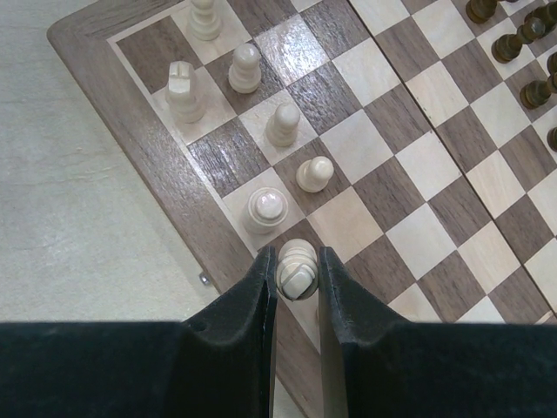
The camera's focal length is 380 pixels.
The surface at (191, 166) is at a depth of 18.7 centimeters.
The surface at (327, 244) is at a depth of 19.1 centimeters.
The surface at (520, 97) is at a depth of 21.6 centimeters.
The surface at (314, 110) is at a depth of 19.8 centimeters.
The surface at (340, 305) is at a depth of 8.5 centimeters.
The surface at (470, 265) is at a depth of 19.9 centimeters.
